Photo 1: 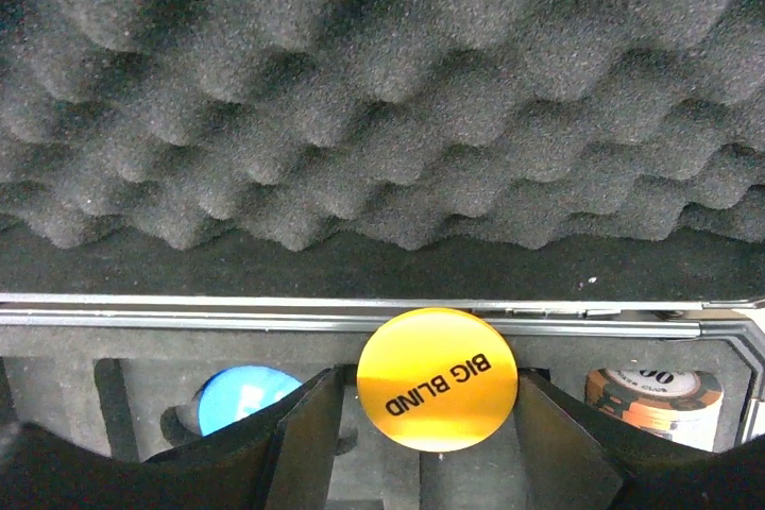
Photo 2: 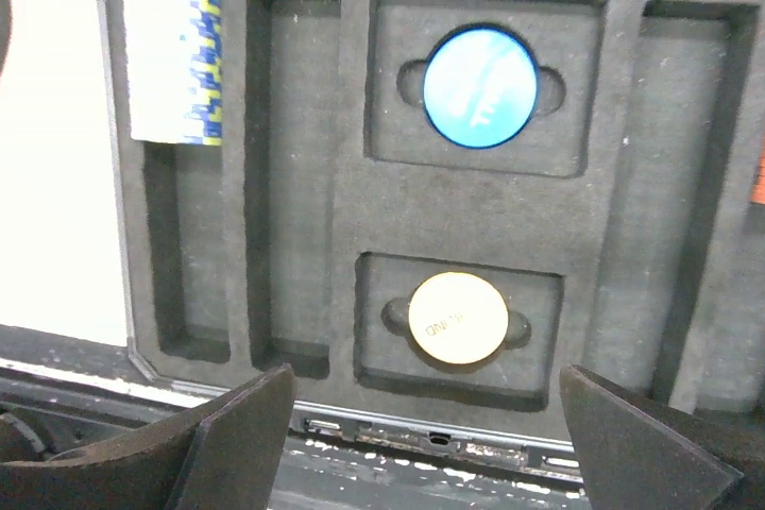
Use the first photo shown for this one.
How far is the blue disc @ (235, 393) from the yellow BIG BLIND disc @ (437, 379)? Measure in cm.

Roughly 8.4 cm.

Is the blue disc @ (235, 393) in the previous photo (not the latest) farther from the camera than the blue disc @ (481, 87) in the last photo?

Nope.

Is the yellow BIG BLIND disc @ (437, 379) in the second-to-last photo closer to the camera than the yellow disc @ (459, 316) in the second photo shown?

Yep.

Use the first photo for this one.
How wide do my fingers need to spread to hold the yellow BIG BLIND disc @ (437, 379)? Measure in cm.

Roughly 4.4 cm.

